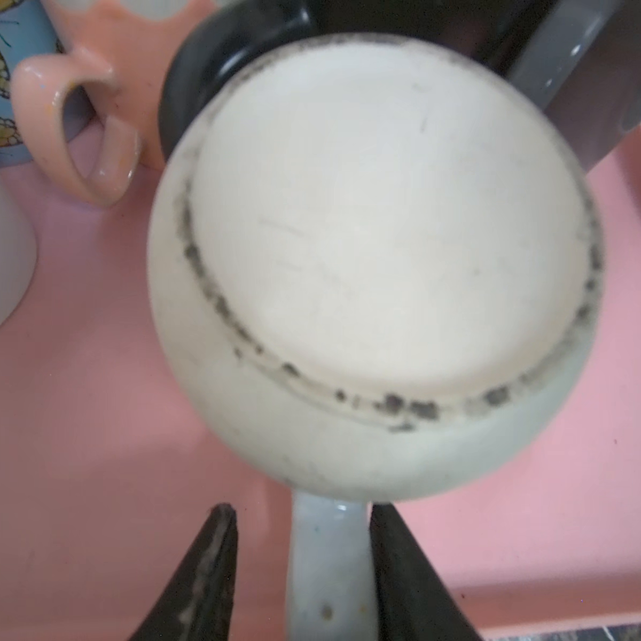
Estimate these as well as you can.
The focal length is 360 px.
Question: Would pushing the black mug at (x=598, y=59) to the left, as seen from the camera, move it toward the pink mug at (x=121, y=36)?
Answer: Yes

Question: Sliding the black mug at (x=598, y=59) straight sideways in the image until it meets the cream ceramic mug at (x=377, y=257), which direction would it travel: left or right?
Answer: Left

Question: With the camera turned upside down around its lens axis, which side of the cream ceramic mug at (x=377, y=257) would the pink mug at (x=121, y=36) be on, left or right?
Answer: Right

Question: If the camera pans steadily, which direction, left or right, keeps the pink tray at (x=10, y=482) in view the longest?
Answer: Left

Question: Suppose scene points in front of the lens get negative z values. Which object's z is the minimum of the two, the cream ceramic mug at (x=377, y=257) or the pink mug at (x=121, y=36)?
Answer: The pink mug

